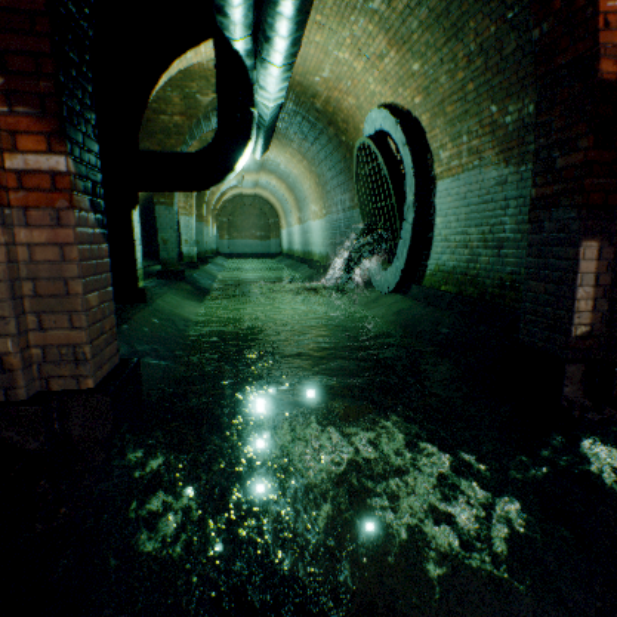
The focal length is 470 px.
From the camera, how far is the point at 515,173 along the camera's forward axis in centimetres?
516

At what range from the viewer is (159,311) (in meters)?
7.42

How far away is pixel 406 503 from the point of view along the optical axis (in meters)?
2.52

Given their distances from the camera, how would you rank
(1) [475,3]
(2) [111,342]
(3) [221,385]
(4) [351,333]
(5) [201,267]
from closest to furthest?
(2) [111,342] < (3) [221,385] < (1) [475,3] < (4) [351,333] < (5) [201,267]

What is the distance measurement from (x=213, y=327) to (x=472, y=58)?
5.02m

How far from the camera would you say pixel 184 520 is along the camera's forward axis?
7.36 ft

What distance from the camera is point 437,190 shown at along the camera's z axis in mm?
7318

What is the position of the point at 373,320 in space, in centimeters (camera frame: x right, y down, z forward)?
(110, 23, 778)

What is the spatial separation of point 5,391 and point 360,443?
2160mm

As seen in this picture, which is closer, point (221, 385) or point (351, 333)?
point (221, 385)

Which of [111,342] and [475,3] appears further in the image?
[475,3]

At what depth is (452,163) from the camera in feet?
22.1

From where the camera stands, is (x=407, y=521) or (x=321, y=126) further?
(x=321, y=126)

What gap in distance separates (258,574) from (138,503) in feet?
2.36

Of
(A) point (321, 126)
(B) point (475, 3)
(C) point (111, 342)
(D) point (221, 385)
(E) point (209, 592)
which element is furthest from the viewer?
(A) point (321, 126)

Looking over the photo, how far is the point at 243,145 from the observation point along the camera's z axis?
8122mm

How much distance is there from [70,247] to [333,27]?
667 cm

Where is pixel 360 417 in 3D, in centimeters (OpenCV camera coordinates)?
(44, 92, 386)

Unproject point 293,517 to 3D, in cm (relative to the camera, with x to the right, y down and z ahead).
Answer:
(-7, 112, 246)

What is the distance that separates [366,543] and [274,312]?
7.87 meters

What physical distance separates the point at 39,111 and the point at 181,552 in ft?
7.55

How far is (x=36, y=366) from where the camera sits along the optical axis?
2836mm

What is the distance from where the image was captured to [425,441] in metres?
3.34
